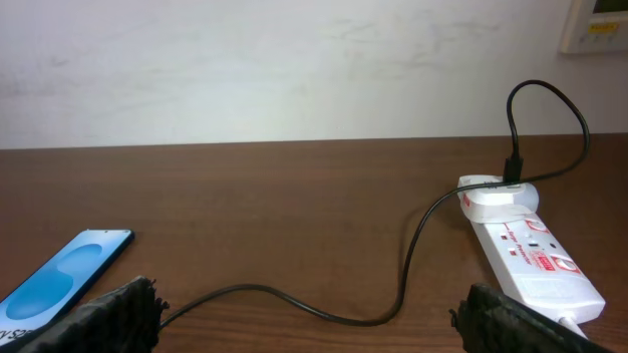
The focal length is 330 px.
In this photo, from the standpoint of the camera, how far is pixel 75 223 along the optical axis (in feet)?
1.44

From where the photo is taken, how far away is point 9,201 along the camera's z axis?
0.51m

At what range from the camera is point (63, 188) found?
53.2 centimetres

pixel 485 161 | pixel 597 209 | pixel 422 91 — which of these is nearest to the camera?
pixel 597 209

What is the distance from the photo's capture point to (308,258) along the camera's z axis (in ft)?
1.15

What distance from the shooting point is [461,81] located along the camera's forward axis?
0.56 m

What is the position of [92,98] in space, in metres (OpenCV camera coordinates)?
(-0.437, -0.154, 0.635)

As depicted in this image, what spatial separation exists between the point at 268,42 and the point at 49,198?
433 millimetres

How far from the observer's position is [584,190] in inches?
16.87

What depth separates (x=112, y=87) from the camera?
2.037 feet

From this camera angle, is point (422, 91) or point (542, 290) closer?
point (542, 290)

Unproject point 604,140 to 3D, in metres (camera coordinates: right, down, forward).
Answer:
(0.491, -0.060, 0.549)

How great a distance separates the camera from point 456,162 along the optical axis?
20.34 inches

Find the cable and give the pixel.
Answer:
(294, 301)

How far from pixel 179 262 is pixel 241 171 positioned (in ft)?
0.69

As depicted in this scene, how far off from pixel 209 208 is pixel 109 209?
0.15 meters

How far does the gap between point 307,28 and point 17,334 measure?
20.65 inches

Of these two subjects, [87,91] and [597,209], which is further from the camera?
[87,91]
